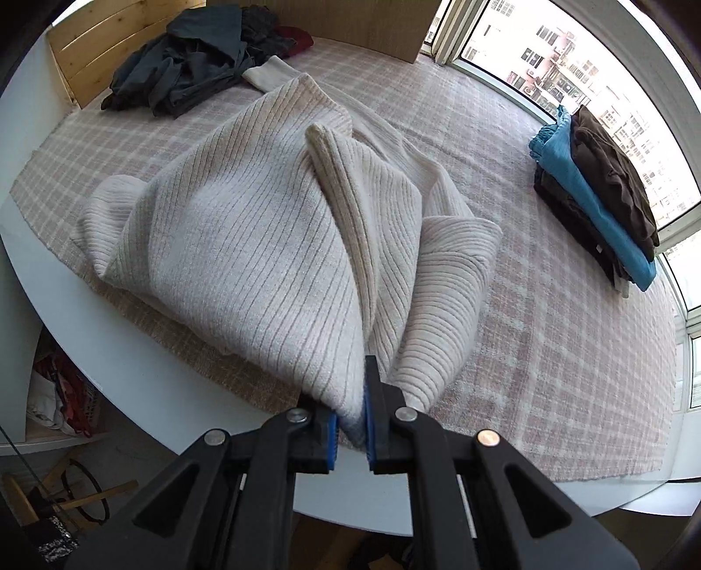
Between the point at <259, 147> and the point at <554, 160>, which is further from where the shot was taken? the point at <554, 160>
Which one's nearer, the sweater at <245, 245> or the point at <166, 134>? the sweater at <245, 245>
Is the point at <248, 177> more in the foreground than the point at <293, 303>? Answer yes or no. no
